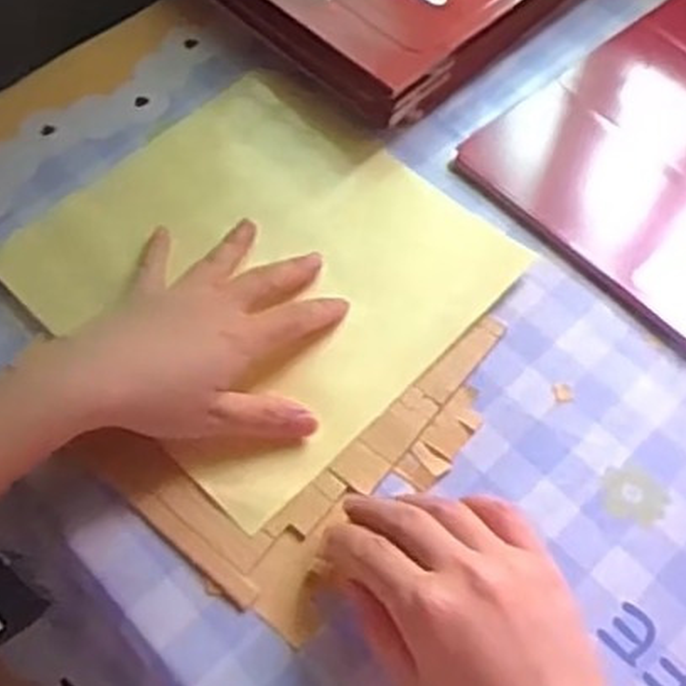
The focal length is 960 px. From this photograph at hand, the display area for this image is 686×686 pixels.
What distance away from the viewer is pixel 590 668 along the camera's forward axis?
0.38m

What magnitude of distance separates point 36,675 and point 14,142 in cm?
31.0

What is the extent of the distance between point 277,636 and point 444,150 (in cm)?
29.3

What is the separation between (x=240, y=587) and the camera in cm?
43.5

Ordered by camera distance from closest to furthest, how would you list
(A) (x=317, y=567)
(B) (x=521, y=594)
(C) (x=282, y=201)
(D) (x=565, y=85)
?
(B) (x=521, y=594) → (A) (x=317, y=567) → (C) (x=282, y=201) → (D) (x=565, y=85)

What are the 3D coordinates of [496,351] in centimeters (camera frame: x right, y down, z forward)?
(7.9, 0.4, 50.3)

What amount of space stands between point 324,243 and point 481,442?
138 mm

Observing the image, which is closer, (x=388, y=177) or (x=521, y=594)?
(x=521, y=594)

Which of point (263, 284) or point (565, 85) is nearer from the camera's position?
point (263, 284)

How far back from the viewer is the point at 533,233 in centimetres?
53.6

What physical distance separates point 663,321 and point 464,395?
0.12 meters

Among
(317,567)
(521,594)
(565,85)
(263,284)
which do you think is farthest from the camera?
(565,85)

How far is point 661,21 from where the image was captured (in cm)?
63.4

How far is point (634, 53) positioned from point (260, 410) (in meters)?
0.36

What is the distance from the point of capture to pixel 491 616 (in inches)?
14.57

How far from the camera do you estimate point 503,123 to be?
1.907ft

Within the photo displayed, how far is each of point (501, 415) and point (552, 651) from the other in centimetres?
13.9

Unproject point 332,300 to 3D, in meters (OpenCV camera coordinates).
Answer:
(-0.006, -0.022, 0.496)

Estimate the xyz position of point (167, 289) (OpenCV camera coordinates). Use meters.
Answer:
(-0.090, -0.028, 0.487)

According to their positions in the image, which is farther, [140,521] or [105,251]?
[105,251]

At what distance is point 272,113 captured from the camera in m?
0.58

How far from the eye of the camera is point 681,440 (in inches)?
19.18

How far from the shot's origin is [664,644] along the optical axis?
440mm
